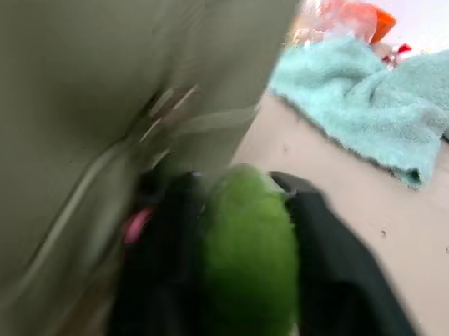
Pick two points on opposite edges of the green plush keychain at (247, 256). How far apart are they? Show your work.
Physical size ≈ 1.8 cm
Edge pixels: (204, 256), (297, 256)
Size in the image = 297 − 204 = 93 px
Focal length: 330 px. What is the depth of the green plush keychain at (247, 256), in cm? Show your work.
Distance = focal length × physical size ÷ size in the image = 330 × 1.8 ÷ 93 = 6.4 cm
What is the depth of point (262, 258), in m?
0.063
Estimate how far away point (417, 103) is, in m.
0.280
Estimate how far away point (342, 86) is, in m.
0.313
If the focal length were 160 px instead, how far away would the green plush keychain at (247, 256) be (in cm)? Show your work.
Distance = focal length × physical size ÷ size in the image = 160 × 1.8 ÷ 93 = 3.1 cm
